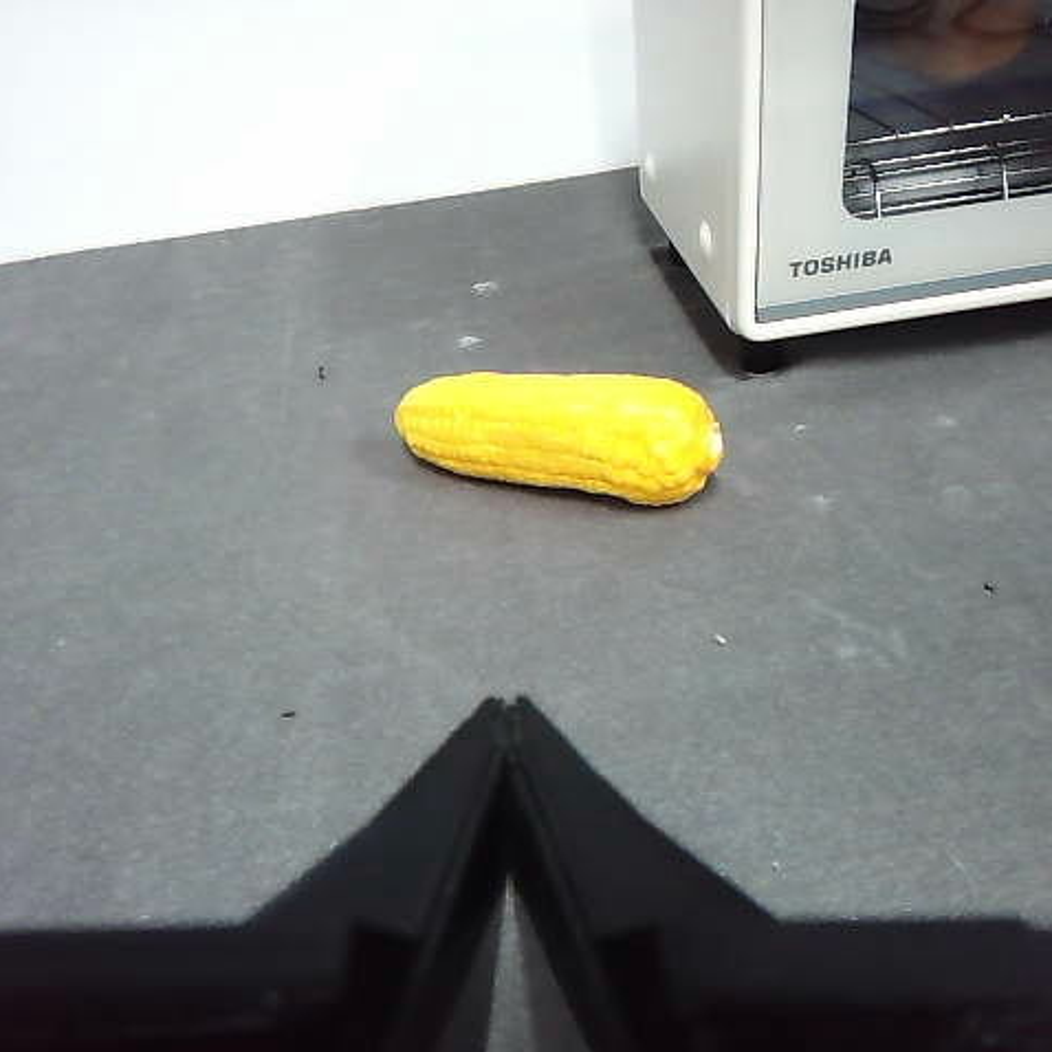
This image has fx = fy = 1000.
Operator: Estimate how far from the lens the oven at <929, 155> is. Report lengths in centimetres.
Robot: 37.4
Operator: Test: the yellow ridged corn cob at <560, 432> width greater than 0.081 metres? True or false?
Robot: False.
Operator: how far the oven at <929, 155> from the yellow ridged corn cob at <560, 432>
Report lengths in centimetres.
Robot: 17.5
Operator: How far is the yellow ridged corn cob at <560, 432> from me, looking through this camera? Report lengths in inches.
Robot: 14.0
